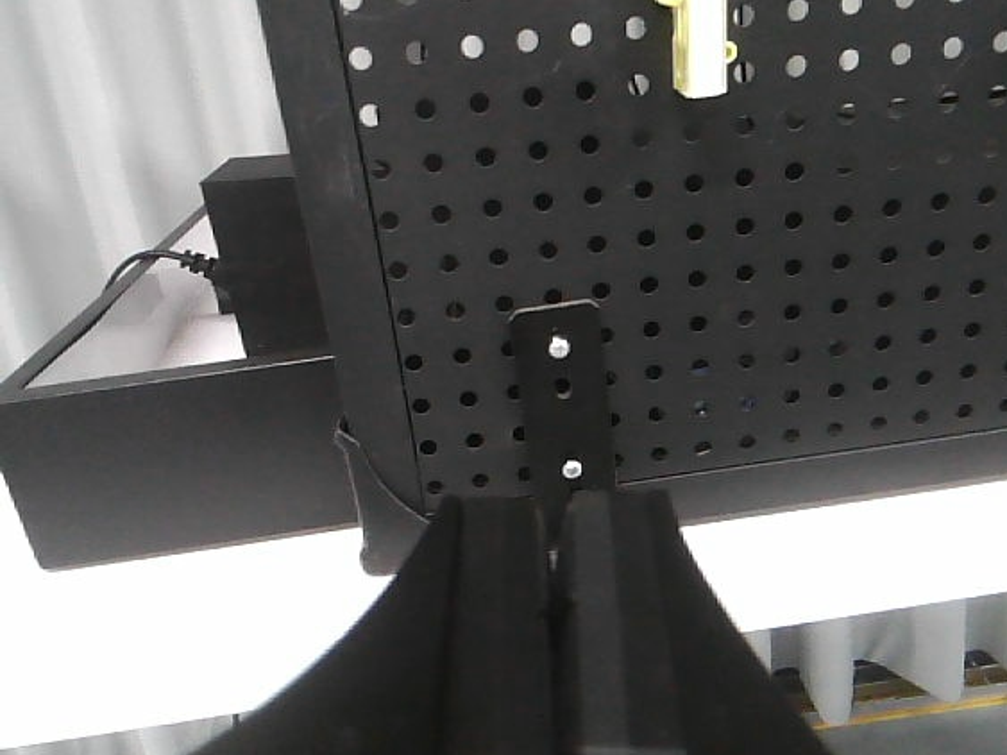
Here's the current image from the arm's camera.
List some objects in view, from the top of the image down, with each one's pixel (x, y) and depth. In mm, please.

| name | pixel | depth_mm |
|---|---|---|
| black box | [265, 272] | 379 |
| black box | [149, 462] | 322 |

